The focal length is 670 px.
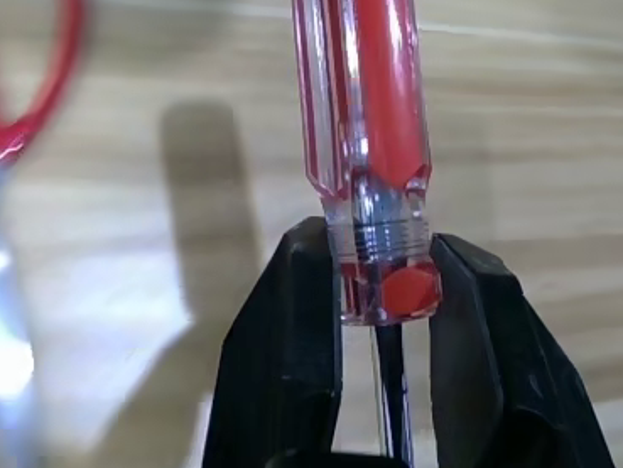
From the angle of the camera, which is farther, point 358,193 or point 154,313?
point 154,313

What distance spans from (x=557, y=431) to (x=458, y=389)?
0.90 inches

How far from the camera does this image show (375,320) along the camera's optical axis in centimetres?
11.1

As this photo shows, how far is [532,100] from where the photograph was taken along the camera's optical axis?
238 mm

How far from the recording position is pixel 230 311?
0.190 m

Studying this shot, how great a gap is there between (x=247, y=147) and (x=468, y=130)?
0.078 m

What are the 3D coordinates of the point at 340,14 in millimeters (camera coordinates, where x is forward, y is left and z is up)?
(113, -5, 38)

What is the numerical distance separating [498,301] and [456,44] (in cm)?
16.3

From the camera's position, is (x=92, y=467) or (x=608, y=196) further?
(x=608, y=196)

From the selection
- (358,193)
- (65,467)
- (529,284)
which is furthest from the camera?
(529,284)

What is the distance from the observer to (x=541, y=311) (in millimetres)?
214

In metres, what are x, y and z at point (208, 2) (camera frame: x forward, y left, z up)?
(0.217, 0.034, 0.076)

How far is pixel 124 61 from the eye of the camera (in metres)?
0.204

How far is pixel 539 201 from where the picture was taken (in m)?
0.226

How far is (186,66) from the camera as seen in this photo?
208mm

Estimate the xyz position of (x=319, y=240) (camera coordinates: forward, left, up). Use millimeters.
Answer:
(113, -1, -1)

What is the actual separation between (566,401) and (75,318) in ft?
0.450

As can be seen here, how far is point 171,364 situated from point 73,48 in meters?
0.098

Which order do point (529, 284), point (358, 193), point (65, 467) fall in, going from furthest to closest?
point (529, 284), point (65, 467), point (358, 193)

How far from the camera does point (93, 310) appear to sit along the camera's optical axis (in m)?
0.182

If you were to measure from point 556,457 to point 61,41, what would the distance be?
0.183m

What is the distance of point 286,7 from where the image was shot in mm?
223
